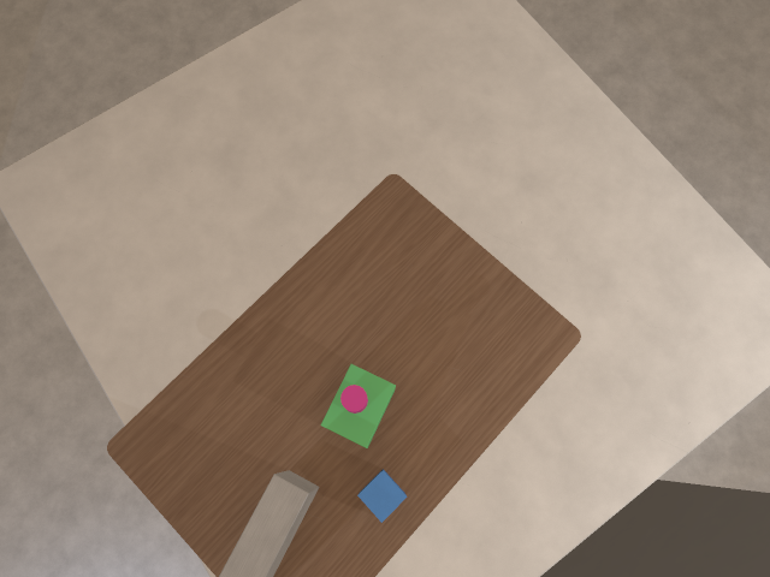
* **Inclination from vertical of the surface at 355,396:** 90 degrees
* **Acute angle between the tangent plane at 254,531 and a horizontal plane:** 0 degrees
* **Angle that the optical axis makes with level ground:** 74 degrees
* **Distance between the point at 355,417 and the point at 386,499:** 0.09 m
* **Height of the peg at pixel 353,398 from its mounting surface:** 0.03 m
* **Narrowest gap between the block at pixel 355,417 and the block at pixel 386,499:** 0.03 m
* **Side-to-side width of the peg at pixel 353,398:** 0.03 m
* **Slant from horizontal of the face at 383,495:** 0 degrees
